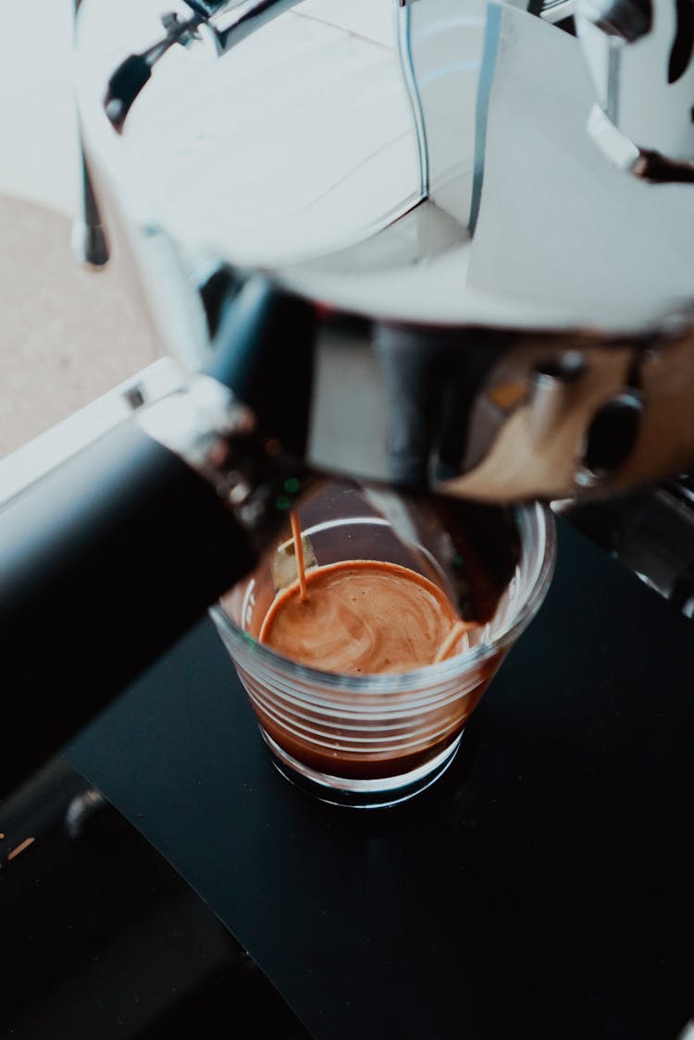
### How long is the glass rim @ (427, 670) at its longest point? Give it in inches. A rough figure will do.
Approximately 3 in.

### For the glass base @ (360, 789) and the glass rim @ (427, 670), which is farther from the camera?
The glass base.

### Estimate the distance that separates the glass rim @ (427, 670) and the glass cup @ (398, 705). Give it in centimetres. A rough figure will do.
Approximately 2 cm.

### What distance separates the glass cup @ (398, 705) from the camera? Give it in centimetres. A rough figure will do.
Approximately 32 cm.

